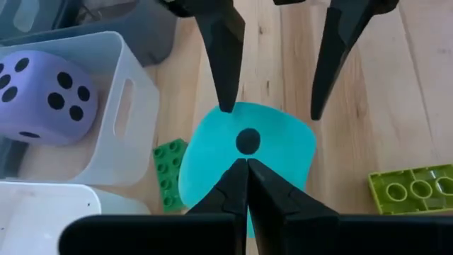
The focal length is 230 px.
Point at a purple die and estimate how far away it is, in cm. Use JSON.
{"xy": [47, 89], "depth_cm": 22.1}
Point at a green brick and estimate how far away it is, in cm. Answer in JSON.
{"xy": [168, 152], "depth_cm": 22.3}
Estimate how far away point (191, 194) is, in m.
0.144
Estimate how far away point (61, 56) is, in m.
0.243
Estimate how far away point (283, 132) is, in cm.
14.5
